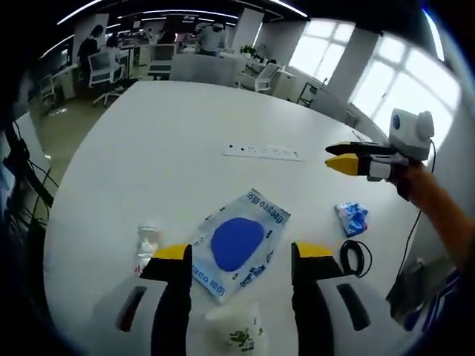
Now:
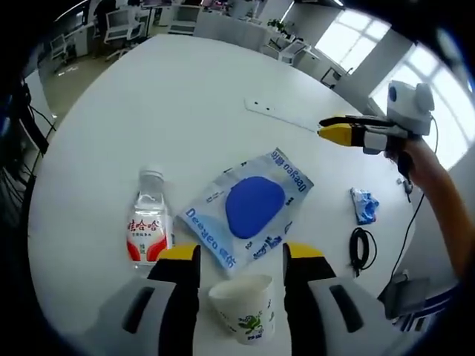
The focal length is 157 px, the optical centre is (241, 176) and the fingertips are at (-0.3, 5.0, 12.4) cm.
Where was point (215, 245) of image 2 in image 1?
[206, 279]
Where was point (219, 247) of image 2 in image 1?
[210, 280]
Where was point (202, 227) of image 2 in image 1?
[193, 266]
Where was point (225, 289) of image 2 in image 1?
[218, 312]
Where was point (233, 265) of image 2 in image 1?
[223, 293]
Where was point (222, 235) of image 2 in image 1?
[211, 270]
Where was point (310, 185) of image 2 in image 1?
[287, 215]
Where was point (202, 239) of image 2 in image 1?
[194, 275]
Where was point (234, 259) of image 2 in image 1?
[223, 288]
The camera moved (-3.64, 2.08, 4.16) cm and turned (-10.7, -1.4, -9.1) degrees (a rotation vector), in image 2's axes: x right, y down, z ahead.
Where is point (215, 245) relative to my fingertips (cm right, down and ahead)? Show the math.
Same point in image 1: (206, 279)
Lens distortion: too large to triangulate
Depth: about 17.3 cm
Right of the camera: about -3.1 cm
Down from the camera: about 8.3 cm
Offset = (right, down, depth) - fingertips = (-3.1, 8.3, 17.3) - (-0.3, 5.0, 12.4) = (-2.8, 3.3, 4.9) cm
Would the fingertips close on that exact spot? no
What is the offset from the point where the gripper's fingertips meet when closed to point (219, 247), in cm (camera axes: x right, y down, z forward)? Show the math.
Same point in image 1: (210, 280)
Lens distortion: too large to triangulate
Depth: about 17.6 cm
Right of the camera: about -2.7 cm
Down from the camera: about 8.7 cm
Offset = (right, down, depth) - fingertips = (-2.7, 8.7, 17.6) - (-0.3, 5.0, 12.4) = (-2.4, 3.7, 5.2) cm
Would the fingertips close on that exact spot? no
